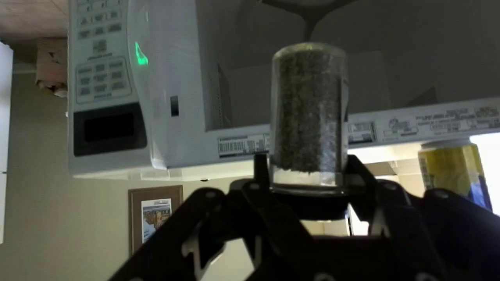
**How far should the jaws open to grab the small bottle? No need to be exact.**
42 millimetres.

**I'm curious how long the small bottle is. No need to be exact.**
82 millimetres.

